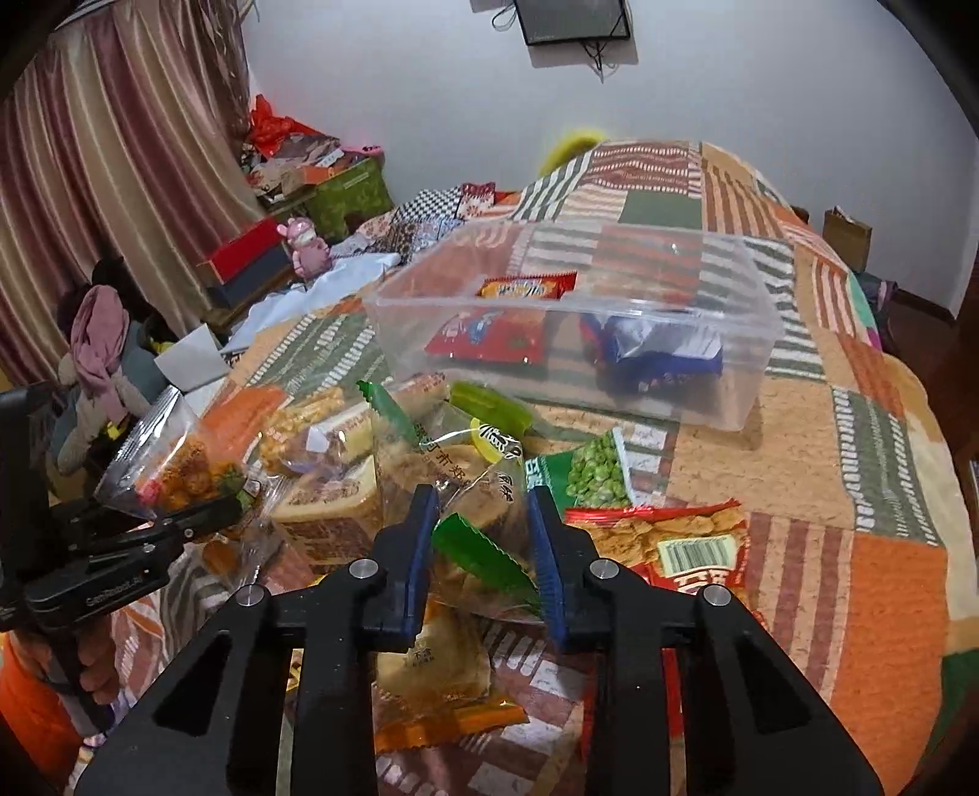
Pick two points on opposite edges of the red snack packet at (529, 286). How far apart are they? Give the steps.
True size ≈ 8.3 cm
Edge pixels: (479, 290), (575, 284)
Size in the image = sqrt((575 - 479)^2 + (290 - 284)^2) = 96 px
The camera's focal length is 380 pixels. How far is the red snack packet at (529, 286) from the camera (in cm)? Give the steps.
Distance = focal length * true size / size in the image = 380 * 8.3 / 96 = 32.9 cm
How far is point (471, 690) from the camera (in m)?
0.102
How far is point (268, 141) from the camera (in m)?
1.416
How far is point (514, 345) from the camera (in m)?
0.220
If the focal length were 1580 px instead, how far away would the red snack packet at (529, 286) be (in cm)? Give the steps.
Distance = focal length * true size / size in the image = 1580 * 8.3 / 96 = 136.6 cm
